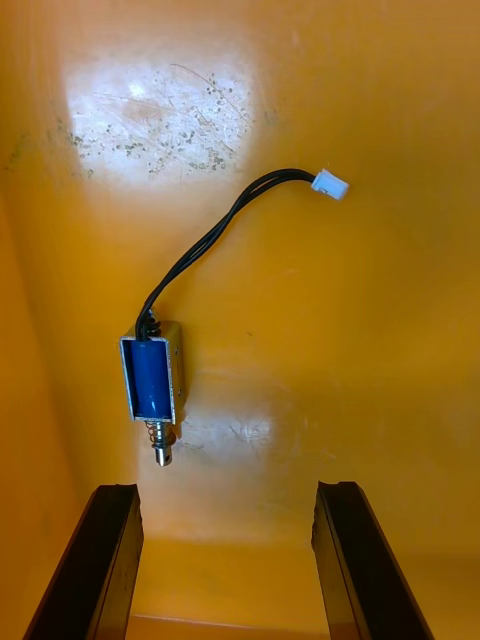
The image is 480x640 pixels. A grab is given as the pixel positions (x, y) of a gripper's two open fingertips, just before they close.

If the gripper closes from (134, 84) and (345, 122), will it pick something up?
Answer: No

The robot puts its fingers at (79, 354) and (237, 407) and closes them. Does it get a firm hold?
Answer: Yes

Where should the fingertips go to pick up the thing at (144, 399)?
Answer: [[99, 309], [221, 348]]

